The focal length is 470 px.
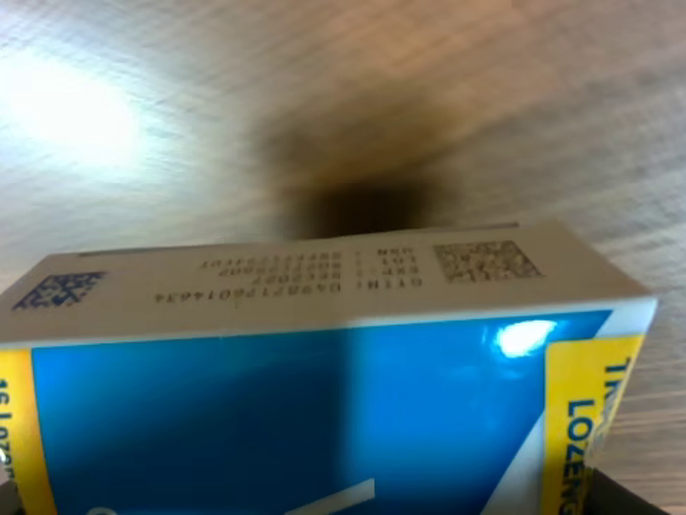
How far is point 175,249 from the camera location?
0.249ft

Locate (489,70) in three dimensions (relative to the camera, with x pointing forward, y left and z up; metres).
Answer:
(0.085, -0.026, 0.034)

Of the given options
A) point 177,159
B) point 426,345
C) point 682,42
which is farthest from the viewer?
point 177,159

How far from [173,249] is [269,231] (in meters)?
0.035

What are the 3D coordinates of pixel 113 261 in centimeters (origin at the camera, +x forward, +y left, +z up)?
(7.3, 3.7, -0.1)

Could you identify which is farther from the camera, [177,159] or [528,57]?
[177,159]

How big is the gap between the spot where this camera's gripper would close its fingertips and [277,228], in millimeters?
45

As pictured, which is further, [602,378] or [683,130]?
[683,130]

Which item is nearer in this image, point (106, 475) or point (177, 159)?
point (106, 475)

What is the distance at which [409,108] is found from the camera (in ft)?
0.295

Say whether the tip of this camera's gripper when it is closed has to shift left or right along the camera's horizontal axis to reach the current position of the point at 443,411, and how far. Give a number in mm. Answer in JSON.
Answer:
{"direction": "right", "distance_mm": 17}

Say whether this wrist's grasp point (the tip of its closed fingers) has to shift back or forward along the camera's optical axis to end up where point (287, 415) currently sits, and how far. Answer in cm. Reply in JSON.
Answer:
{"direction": "back", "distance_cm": 3.5}

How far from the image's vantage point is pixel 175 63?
0.093 meters

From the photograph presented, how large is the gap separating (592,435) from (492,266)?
25mm

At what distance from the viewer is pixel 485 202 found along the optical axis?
9.7cm

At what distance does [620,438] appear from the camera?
124 millimetres

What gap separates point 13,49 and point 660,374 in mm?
164

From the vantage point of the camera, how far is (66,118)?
4.04 inches

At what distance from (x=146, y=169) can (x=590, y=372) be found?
0.097m

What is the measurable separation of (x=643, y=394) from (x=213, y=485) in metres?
0.105

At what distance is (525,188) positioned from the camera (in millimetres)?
95

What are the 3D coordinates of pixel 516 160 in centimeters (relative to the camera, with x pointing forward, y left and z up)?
(9.2, -3.4, 1.9)

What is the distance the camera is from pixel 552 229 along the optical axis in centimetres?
7.6

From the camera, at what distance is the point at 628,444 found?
12.5 cm

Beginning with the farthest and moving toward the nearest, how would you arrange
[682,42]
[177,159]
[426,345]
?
[177,159] → [682,42] → [426,345]

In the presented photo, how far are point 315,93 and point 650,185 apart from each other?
0.220 feet

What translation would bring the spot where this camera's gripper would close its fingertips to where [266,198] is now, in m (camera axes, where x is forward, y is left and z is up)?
(0.010, 0.013, 0.048)
